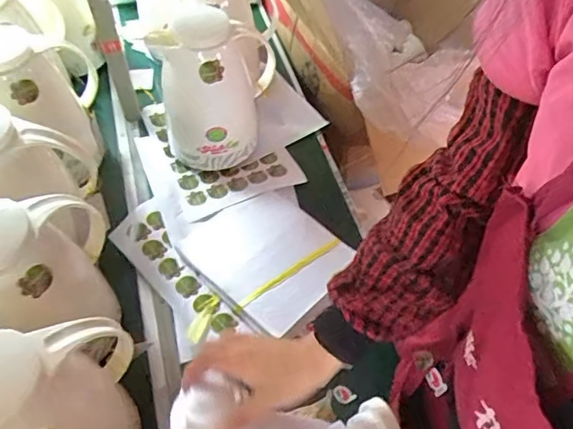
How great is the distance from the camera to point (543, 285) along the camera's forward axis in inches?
9.75

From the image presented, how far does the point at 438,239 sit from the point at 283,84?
0.649 m

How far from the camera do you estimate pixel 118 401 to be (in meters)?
0.618

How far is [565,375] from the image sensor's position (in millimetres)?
239

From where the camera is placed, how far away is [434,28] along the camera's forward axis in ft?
4.692

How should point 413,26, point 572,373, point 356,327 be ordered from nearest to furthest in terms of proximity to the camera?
1. point 572,373
2. point 356,327
3. point 413,26

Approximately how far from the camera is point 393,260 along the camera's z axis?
0.474 meters

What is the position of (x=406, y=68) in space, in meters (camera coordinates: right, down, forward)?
(0.214, -0.259, 0.906)

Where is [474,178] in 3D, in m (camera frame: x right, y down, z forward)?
(0.145, -0.027, 0.393)

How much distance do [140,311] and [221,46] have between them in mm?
417

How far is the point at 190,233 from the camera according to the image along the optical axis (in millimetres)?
842

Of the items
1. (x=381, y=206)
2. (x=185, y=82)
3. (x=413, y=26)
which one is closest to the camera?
(x=185, y=82)

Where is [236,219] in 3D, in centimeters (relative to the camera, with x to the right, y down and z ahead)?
(-8.2, 0.9, 84.6)

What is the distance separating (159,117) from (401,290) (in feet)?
2.287

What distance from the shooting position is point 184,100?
823mm

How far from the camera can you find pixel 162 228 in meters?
0.846

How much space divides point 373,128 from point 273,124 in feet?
0.616

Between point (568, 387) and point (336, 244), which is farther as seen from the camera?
point (336, 244)

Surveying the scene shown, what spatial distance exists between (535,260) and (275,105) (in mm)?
771

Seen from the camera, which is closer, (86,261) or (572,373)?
(572,373)

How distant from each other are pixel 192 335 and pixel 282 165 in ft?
1.144

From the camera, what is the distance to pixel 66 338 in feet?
1.662

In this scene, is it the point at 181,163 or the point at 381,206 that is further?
the point at 381,206
